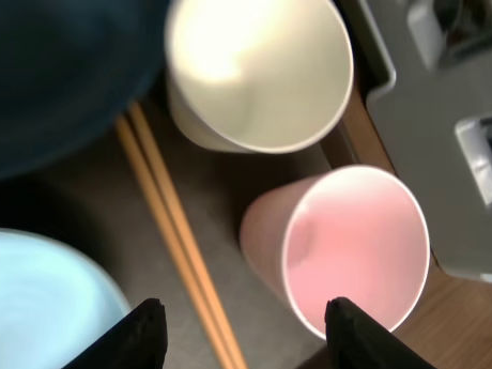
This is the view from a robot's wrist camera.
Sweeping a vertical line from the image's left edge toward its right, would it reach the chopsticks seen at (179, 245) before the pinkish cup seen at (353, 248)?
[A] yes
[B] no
A
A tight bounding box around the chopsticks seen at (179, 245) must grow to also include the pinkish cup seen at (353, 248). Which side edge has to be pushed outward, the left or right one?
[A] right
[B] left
A
